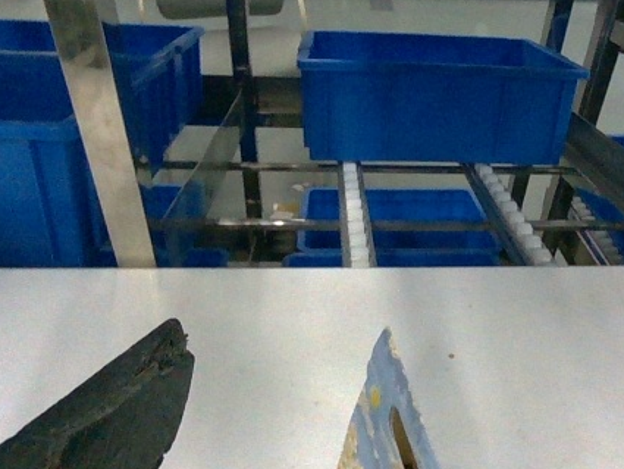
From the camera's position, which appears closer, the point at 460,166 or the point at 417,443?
the point at 417,443

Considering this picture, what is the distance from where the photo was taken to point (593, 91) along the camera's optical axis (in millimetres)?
1117

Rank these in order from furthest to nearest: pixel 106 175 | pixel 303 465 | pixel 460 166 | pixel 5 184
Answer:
pixel 460 166 > pixel 5 184 > pixel 106 175 > pixel 303 465

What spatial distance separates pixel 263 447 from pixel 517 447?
185 millimetres

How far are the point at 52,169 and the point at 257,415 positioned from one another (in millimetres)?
331

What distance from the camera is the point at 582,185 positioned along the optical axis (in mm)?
1017

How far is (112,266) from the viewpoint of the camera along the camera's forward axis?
70.9 cm

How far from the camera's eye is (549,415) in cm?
44.6

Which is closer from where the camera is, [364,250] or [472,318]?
[472,318]

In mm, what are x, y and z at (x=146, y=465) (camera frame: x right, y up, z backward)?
(-24, -34, -93)

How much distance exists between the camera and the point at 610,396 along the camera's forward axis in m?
0.457

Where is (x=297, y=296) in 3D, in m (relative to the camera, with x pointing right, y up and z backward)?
(-0.012, -0.056, -0.552)

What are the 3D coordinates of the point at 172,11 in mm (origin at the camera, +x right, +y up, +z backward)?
(-399, 646, -1731)

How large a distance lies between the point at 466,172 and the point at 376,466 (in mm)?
744

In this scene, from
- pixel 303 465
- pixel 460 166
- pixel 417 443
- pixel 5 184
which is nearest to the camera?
pixel 417 443

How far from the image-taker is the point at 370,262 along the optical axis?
694mm

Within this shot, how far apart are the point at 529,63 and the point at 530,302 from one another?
721mm

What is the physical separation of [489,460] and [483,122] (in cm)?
63.8

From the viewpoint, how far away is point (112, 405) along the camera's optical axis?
0.082m

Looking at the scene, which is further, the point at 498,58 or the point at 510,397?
the point at 498,58

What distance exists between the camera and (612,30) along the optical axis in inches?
40.89

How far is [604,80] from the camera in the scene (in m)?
1.098

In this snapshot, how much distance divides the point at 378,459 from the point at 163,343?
0.264 meters
